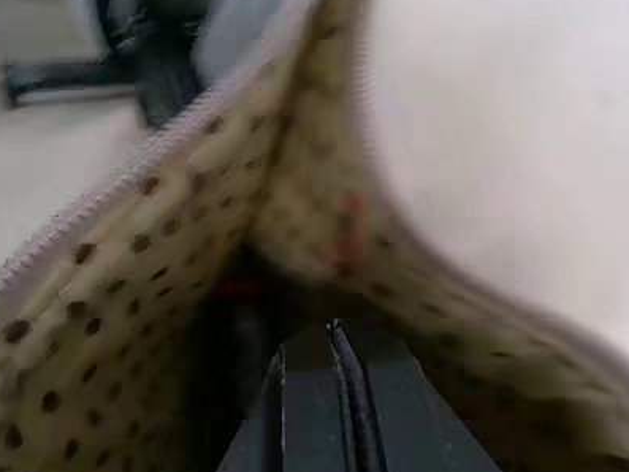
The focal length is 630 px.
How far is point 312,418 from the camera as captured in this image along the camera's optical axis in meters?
0.068

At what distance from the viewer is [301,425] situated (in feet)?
0.221

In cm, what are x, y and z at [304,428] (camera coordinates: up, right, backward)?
(-2.1, -0.1, -6.7)

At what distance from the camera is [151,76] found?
201 millimetres

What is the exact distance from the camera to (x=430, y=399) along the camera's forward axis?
0.070 metres

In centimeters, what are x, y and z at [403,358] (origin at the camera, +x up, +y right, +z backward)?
(-1.5, 1.1, -7.7)

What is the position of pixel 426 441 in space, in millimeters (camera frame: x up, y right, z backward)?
(-22, 12, -65)

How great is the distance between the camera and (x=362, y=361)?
0.076 meters

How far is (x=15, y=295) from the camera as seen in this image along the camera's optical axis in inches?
3.12

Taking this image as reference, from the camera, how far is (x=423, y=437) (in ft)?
0.214

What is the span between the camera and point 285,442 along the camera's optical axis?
65 millimetres

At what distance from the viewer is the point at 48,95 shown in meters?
0.230
